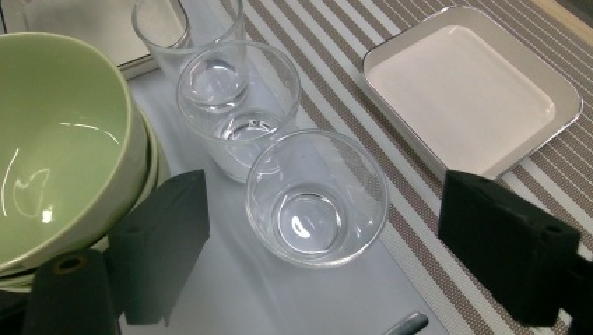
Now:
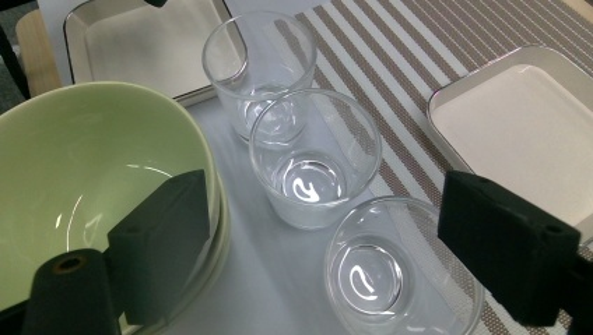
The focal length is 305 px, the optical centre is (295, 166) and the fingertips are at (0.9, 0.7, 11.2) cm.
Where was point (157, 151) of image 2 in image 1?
[89, 108]
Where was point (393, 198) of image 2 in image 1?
[315, 130]
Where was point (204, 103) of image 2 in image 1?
[150, 74]
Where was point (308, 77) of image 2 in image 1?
[237, 27]
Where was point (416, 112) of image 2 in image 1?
[353, 71]
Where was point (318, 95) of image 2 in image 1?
[251, 49]
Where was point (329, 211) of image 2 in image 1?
[265, 160]
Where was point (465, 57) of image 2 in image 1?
[396, 17]
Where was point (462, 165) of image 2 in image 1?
[398, 121]
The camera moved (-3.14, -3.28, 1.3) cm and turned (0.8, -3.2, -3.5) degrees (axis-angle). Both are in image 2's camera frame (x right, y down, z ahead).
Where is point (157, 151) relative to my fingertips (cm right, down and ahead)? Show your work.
Match in image 1: (89, 108)
Lens distortion: small
With the camera's turn undone = (89, 108) rotated by (-0.8, 3.2, 3.5) degrees = (117, 103)
Parallax in y = 103 − 151 = -48 px
Pixels from centre = 103 − 166 = -63 px
Depth = (focal length × move down − pixels from centre × move ahead) ÷ parallax = (305 × (-3.28) − (-63) × 1.3) ÷ (-48) = (-1000.4 − (-81.9)) ÷ (-48) = -918.5 ÷ (-48) = 19.1 cm
Right of the camera = (x − centre x) × depth ÷ focal length = (157 − 295) × 19.1 ÷ 305 = -8.6 cm
Down from the camera = (y − centre y) × depth ÷ focal length = (151 − 166) × 19.1 ÷ 305 = -0.9 cm
Offset = (right, down, depth) − fingertips = (-8.6, -0.9, 19.1) − (0.9, 0.7, 11.2) = (-9.5, -1.6, 7.9) cm
Between the fingers? no
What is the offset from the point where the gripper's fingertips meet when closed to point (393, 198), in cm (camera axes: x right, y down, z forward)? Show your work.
Match in image 1: (315, 130)
Lens distortion: small
With the camera's turn undone = (315, 130) rotated by (-0.8, 3.2, 3.5) degrees = (334, 136)
Parallax in y = 136 − 198 = -62 px
Pixels from centre = 136 − 166 = -30 px
Depth = (focal length × move down − pixels from centre × move ahead) ÷ parallax = (305 × (-3.28) − (-30) × 1.3) ÷ (-62) = (-1000.4 − (-39)) ÷ (-62) = -961.4 ÷ (-62) = 15.5 cm
Right of the camera = (x − centre x) × depth ÷ focal length = (393 − 295) × 15.5 ÷ 305 = 5.0 cm
Down from the camera = (y − centre y) × depth ÷ focal length = (198 − 166) × 15.5 ÷ 305 = 1.6 cm
Offset = (right, down, depth) − fingertips = (5.0, 1.6, 15.5) − (0.9, 0.7, 11.2) = (4.1, 0.9, 4.3) cm
Between the fingers? no
